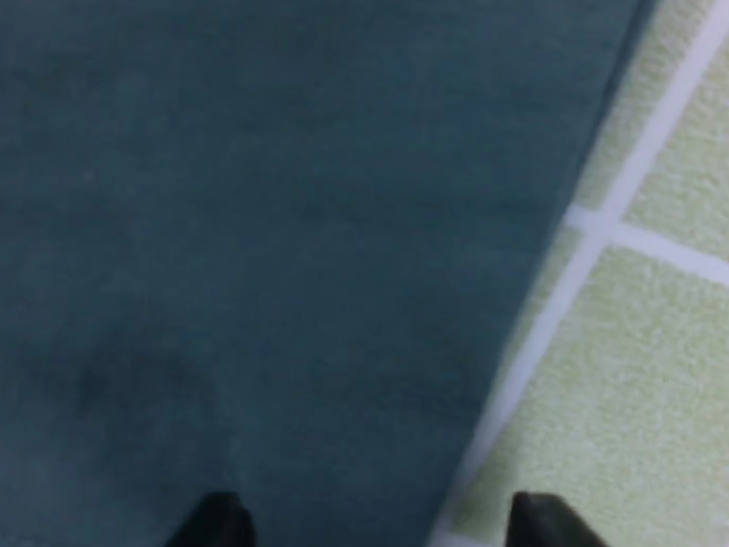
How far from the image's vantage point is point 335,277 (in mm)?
111

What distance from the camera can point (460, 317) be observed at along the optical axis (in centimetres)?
11.4

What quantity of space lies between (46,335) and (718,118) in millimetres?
81

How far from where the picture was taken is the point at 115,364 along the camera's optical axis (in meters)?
0.116

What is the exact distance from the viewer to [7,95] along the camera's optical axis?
10.3 cm

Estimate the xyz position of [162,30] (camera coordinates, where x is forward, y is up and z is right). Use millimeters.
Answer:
(100, 25, -21)

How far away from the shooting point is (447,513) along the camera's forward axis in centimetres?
12.8

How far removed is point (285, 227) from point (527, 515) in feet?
0.138

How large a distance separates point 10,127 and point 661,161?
0.071 meters

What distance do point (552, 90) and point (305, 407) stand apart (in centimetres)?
4.7

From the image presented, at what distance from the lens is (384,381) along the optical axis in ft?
0.380

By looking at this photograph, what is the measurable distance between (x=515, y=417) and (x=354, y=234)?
0.109ft

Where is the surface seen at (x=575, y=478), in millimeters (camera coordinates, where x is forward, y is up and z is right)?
(126, -27, 28)

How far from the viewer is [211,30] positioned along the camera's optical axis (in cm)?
10.0

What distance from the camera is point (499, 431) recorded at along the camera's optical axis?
0.123 meters

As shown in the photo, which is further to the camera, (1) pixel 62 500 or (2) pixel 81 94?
(1) pixel 62 500

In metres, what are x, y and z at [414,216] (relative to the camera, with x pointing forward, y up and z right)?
(0.108, 0.006, 0.006)

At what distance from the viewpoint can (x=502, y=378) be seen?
0.393ft

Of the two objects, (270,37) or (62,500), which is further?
(62,500)

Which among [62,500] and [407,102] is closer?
[407,102]
